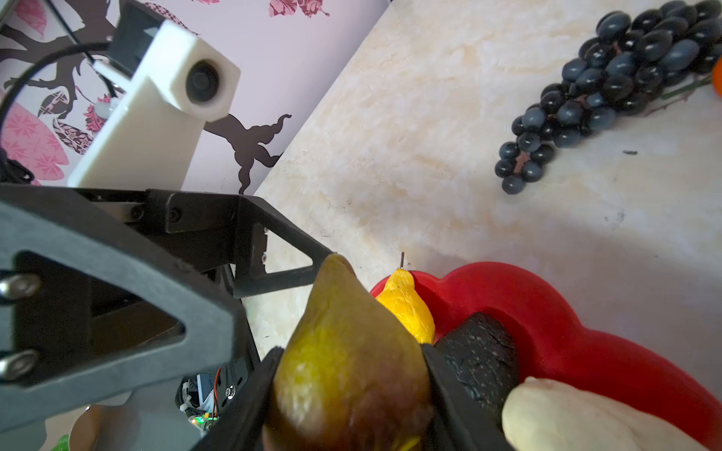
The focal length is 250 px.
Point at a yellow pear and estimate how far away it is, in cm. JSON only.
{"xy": [349, 393], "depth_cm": 6.0}
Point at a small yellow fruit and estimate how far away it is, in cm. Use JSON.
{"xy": [399, 298], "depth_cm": 20.2}
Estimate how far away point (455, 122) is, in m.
0.33
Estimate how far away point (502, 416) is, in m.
0.15
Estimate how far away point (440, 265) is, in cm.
26.3
